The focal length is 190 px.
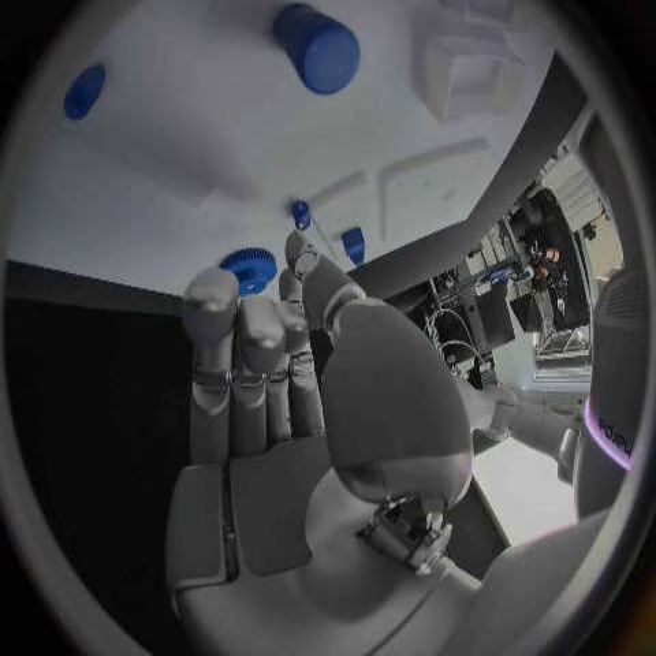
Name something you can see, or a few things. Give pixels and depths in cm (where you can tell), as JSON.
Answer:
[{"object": "small blue peg", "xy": [301, 212], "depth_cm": 12.7}, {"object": "blue cylinder", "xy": [316, 48]}]

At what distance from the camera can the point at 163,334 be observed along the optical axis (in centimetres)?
19.0

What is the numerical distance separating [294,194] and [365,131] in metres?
0.062

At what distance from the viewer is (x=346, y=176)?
123 mm

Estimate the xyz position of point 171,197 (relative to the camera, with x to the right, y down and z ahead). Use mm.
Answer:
(-93, -64, 79)

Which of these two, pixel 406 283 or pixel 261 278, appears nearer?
pixel 261 278

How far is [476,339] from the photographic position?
935 millimetres

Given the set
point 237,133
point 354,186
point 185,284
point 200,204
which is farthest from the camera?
point 185,284

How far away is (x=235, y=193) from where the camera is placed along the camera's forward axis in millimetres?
102

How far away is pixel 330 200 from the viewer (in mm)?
132

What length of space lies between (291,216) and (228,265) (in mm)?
67

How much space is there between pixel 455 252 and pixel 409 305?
1006mm

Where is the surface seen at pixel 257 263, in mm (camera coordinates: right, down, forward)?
(-63, -48, 162)

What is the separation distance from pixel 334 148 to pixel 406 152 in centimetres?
6.1

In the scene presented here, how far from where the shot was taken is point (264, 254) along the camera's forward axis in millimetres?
165

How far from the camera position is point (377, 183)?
5.34 inches

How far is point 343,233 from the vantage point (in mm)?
181

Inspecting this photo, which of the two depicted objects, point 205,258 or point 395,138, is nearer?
point 395,138
